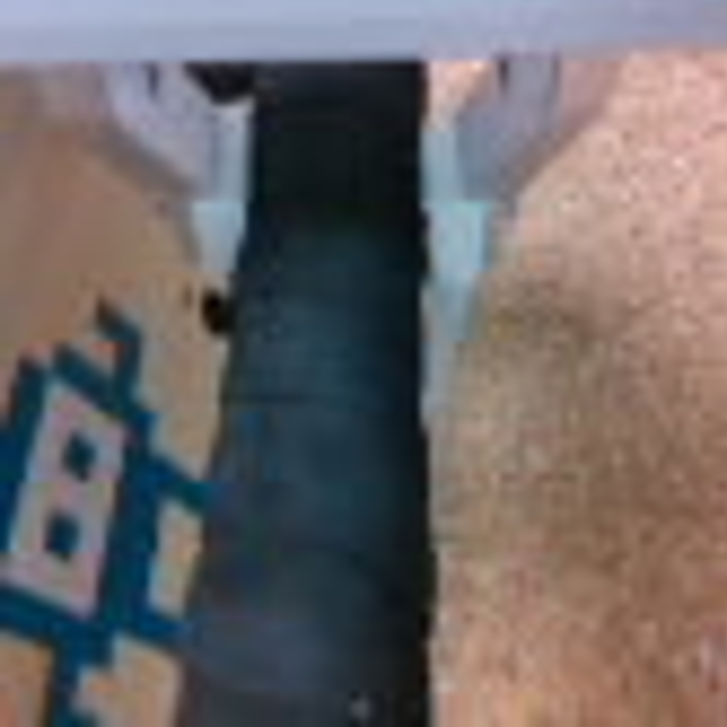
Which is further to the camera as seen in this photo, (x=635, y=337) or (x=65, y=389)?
(x=635, y=337)

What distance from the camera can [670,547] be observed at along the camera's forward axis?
0.24 meters

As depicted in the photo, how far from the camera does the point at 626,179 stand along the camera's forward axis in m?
0.30

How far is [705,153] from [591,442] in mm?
106

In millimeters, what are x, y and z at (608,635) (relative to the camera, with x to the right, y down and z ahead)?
(62, 69, 234)

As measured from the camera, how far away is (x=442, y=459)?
0.911ft

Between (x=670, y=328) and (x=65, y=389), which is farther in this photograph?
(x=670, y=328)

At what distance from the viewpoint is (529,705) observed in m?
0.23

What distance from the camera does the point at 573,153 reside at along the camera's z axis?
1.029 ft

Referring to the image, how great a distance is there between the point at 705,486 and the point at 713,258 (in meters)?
0.07

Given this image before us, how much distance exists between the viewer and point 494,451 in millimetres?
272

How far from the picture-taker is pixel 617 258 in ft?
0.95

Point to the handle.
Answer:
(328,451)

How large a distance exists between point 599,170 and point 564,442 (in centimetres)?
9.9

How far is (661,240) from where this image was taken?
28.6 centimetres

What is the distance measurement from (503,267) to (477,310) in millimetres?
18

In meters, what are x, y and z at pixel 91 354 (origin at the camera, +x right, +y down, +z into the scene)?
(-0.047, -0.002, 0.161)
